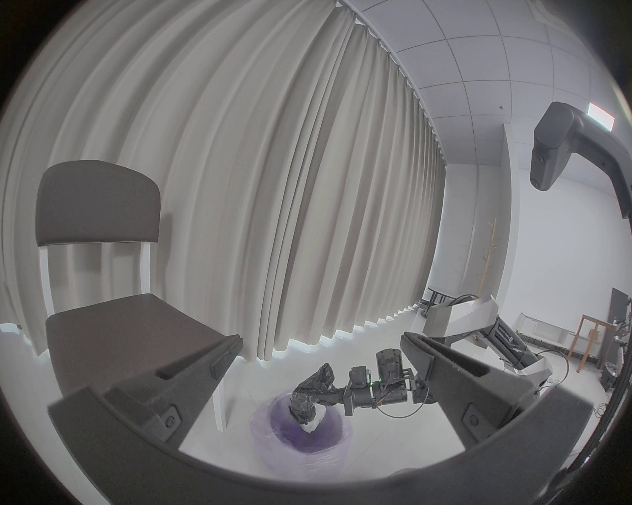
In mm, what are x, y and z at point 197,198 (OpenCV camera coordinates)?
(-421, -197, 516)

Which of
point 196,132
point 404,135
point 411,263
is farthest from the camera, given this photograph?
point 411,263

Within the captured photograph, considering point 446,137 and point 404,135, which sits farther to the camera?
point 446,137

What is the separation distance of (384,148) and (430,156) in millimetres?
1494

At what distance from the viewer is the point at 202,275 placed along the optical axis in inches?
24.53

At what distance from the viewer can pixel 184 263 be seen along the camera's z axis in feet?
1.701

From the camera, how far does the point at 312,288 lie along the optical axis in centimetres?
102.2

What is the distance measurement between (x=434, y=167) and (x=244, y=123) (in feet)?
9.136

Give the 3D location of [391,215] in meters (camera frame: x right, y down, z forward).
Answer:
(0.657, -0.332, 1.388)

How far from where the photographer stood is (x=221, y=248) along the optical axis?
2.057 ft

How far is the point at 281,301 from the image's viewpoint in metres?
0.909

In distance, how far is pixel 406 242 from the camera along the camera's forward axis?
169.3 centimetres

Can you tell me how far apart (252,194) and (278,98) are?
45.8 centimetres

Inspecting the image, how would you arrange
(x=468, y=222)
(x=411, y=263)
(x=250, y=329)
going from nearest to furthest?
(x=250, y=329)
(x=411, y=263)
(x=468, y=222)

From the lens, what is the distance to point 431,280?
9.417ft

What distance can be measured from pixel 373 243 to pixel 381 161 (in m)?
0.658

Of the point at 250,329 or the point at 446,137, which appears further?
the point at 446,137

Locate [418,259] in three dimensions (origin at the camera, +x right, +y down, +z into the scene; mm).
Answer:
(1424, 88, 2146)

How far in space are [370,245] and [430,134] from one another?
93.22 inches

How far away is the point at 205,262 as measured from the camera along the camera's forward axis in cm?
62.6

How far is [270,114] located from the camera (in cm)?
58.5

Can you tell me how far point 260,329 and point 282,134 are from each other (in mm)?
942

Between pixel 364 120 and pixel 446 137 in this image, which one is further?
pixel 446 137
